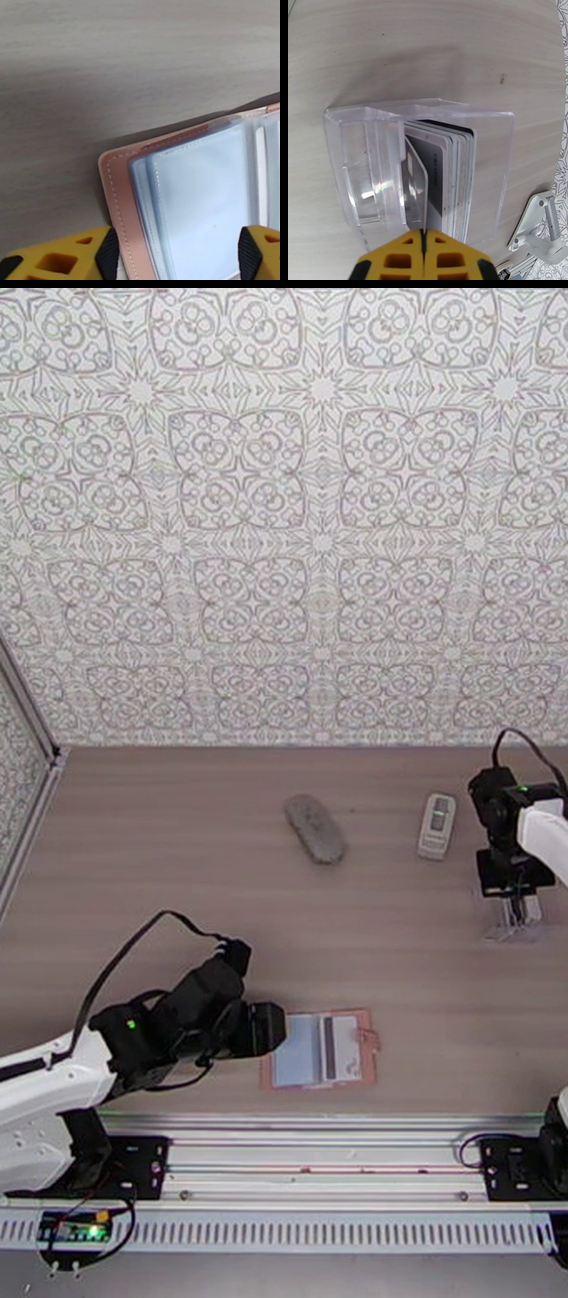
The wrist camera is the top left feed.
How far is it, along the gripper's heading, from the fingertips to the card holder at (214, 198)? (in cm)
4.4 centimetres
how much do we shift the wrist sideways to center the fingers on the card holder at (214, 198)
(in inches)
right: 0.8 inches
